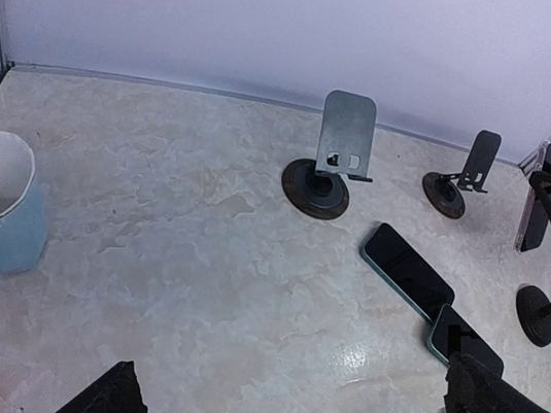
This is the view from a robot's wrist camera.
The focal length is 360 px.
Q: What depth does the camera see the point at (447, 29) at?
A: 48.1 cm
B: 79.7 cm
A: A
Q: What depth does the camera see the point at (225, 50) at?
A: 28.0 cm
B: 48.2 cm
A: B
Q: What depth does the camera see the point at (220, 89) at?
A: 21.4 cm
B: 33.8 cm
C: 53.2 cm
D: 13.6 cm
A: C
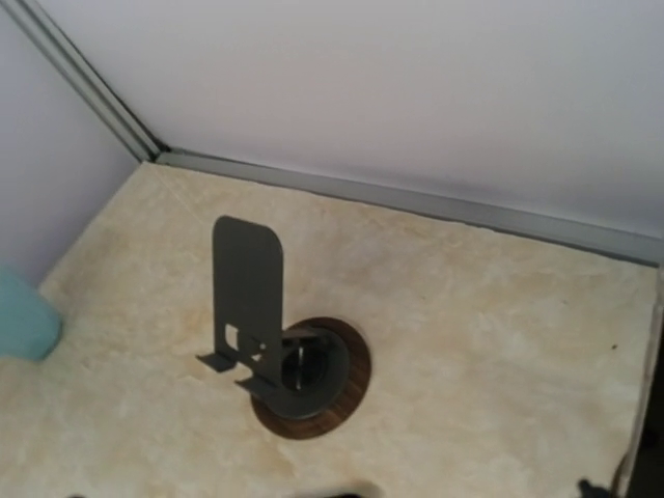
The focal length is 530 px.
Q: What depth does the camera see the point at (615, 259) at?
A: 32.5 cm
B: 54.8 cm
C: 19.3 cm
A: A
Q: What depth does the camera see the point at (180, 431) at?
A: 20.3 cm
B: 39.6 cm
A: B
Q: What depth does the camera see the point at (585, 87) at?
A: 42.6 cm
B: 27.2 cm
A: B
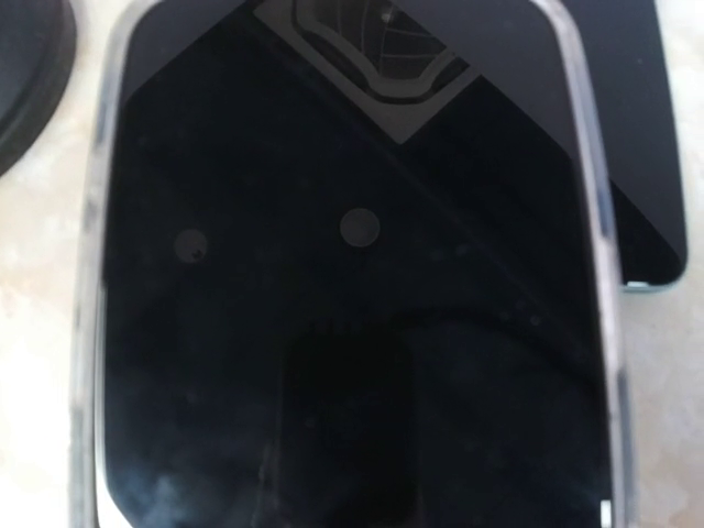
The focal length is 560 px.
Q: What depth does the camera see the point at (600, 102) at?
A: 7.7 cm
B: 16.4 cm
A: B
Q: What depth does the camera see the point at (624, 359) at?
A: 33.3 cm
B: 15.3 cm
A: B
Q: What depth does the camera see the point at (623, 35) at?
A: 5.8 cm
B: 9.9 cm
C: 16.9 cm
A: C
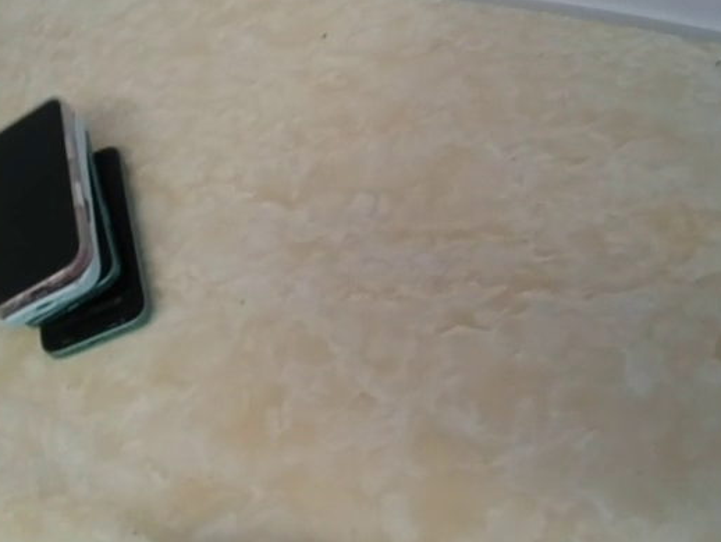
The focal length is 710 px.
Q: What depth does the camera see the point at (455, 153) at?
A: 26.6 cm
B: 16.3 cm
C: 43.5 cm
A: C
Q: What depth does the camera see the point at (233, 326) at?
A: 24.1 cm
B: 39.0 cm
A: B
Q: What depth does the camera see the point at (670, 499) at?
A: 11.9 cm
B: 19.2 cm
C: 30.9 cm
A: C
